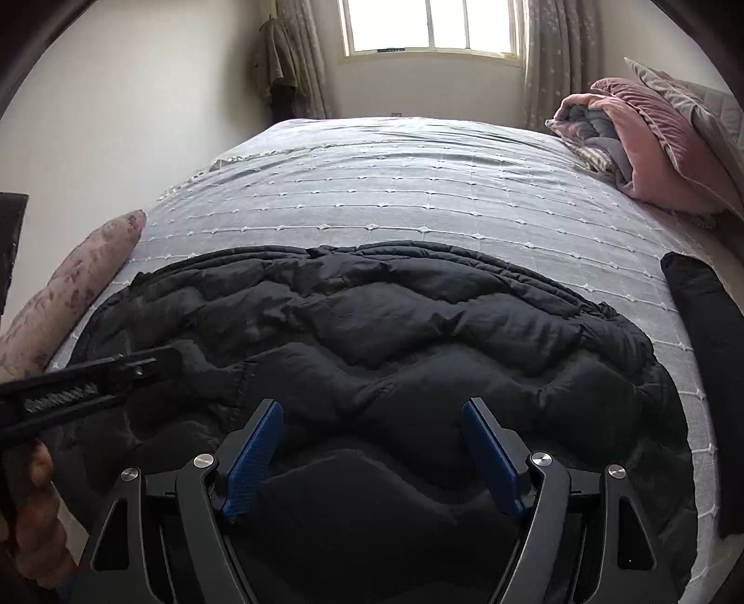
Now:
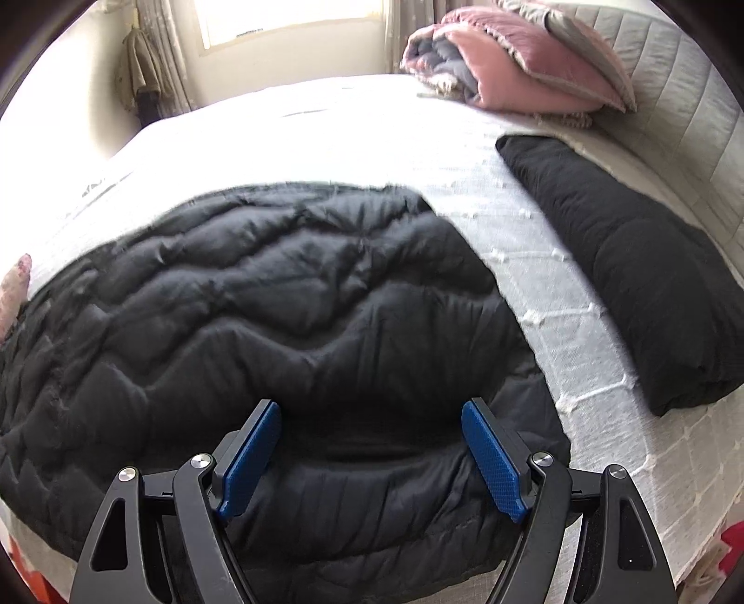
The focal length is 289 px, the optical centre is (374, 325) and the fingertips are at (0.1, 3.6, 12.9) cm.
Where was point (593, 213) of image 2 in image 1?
[732, 363]
